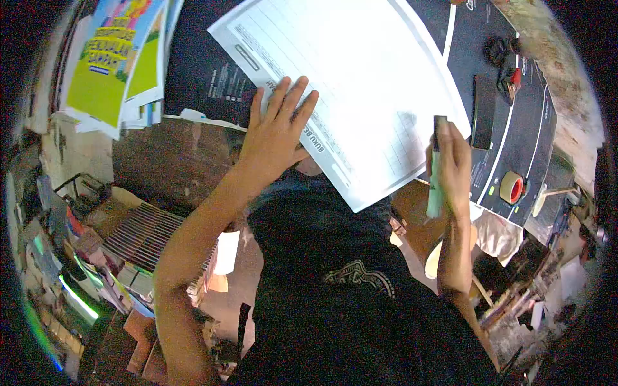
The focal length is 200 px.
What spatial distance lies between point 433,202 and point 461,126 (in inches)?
7.44

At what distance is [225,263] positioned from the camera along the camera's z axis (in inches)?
58.89

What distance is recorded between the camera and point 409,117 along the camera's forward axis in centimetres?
29.4

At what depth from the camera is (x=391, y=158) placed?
1.060 feet

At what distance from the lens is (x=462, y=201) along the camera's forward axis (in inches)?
8.41

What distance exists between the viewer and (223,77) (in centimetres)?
25.4

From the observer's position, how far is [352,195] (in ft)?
1.173

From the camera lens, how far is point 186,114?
0.895 feet

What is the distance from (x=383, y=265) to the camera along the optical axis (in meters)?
0.347

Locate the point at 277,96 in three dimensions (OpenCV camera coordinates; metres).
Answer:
(-0.046, -0.141, 0.264)

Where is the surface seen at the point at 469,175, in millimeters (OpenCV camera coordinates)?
(231, -23, 213)

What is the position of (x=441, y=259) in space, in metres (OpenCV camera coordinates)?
(0.243, 0.123, 0.285)

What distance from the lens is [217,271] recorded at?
1.601m
